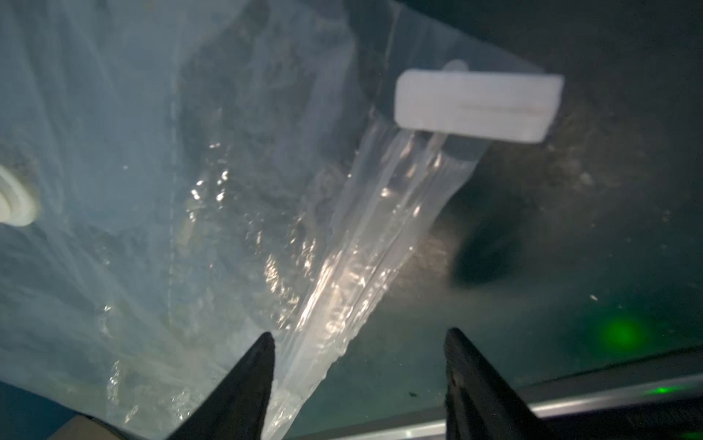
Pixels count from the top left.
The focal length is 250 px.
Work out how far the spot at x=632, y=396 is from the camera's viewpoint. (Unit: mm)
Approximately 104mm.
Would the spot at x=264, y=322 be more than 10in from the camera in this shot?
no
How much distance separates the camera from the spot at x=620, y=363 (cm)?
About 10.3cm.
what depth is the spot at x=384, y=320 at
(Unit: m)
The camera is 0.128m from the spot at x=384, y=320.
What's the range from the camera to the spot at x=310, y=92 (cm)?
I'd say 8.2cm.
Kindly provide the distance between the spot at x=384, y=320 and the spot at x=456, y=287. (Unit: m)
roughly 0.041m
